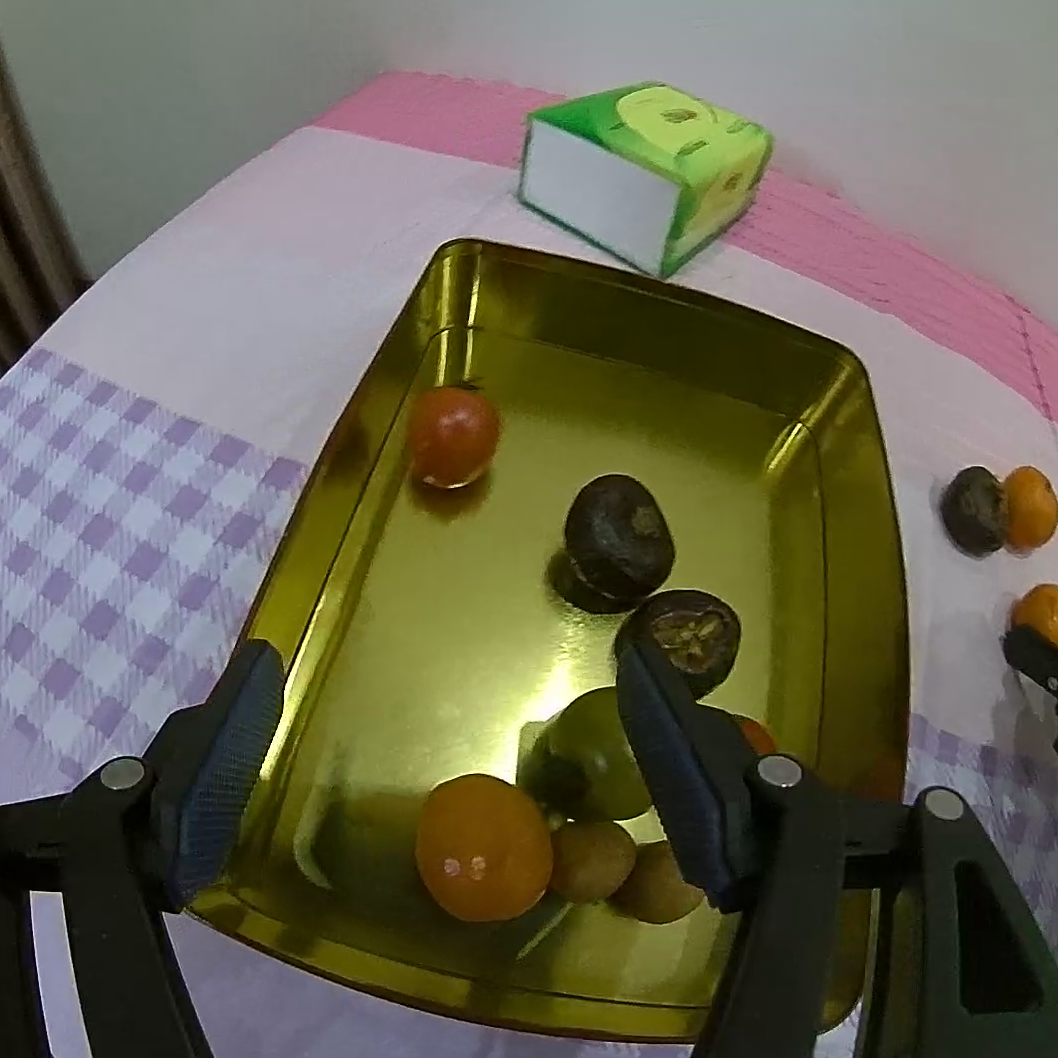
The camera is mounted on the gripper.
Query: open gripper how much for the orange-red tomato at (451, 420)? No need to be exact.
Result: Around 3 cm
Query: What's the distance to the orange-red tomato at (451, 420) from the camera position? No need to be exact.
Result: Around 20 cm
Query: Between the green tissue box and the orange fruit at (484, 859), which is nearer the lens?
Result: The orange fruit
